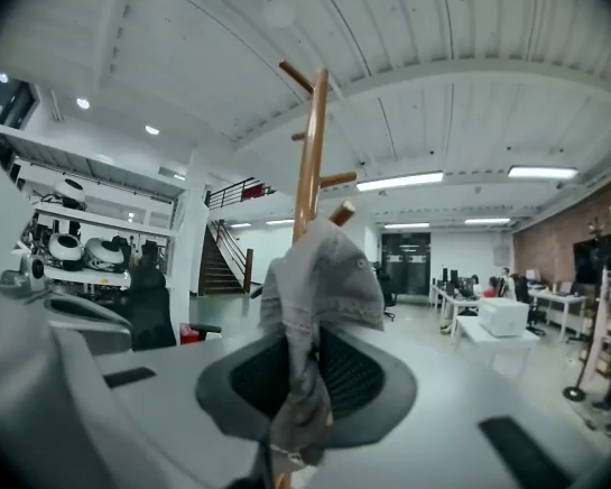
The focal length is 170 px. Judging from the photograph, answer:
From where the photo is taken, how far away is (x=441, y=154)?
175.6 cm

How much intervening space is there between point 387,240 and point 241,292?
15.667ft

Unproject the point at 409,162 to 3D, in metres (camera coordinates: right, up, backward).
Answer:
(1.548, 1.214, -2.100)

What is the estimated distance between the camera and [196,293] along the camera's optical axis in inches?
138.45

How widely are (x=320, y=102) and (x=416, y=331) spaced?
382.7cm

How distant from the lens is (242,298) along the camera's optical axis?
4.034 metres

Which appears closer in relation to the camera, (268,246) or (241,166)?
(241,166)

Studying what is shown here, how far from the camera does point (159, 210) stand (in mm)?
5543

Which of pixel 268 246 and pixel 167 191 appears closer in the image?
pixel 167 191

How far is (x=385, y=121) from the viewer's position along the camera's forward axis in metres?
1.491

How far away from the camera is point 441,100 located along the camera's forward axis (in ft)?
3.354

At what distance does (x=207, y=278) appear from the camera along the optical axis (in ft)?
13.448

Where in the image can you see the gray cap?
(318, 266)

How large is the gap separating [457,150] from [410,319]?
140.66 inches

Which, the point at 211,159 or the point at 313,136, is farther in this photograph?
the point at 211,159

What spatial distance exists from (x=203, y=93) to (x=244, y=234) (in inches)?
215.78

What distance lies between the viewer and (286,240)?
16.484 ft

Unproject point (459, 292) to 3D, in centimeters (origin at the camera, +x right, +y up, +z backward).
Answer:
(273.3, -89.8, -235.0)
